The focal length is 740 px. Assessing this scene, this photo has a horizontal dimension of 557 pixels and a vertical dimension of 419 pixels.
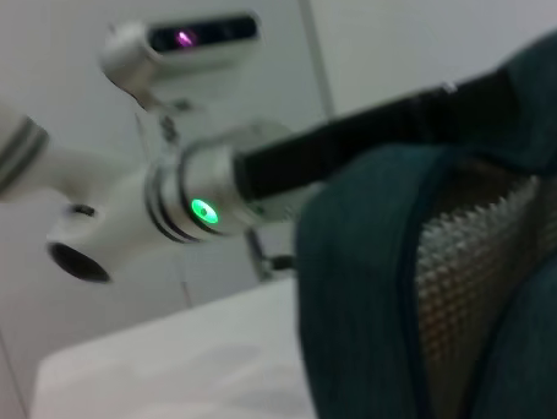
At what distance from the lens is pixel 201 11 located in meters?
1.30

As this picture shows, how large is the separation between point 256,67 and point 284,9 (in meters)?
0.12

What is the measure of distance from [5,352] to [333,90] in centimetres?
76.5

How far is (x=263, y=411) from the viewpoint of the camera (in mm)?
540

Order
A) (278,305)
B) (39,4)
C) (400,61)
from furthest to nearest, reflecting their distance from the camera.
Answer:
(39,4), (400,61), (278,305)

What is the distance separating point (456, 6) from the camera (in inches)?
33.97

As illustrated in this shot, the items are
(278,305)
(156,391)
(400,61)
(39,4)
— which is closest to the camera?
(156,391)

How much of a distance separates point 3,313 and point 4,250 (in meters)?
0.12

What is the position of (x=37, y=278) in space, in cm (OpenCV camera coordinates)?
(-43.9, 12.6, 135.6)

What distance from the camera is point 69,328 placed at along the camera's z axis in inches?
54.15

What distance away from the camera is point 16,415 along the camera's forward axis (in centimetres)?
139.3

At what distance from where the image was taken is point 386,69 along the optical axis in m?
1.08

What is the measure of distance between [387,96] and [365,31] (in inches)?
4.12

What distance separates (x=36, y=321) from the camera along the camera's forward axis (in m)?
1.37

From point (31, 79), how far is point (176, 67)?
944 millimetres

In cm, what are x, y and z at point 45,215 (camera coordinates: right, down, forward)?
(-41.9, 1.0, 133.7)

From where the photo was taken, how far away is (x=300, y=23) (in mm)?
1316

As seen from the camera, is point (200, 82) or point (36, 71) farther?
point (36, 71)

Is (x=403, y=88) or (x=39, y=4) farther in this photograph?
(x=39, y=4)

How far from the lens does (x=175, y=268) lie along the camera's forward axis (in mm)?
1374

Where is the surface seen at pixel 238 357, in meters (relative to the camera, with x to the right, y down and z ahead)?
(-0.035, 0.127, 0.645)

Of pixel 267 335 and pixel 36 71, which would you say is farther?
pixel 36 71

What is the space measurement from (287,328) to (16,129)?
0.991 feet
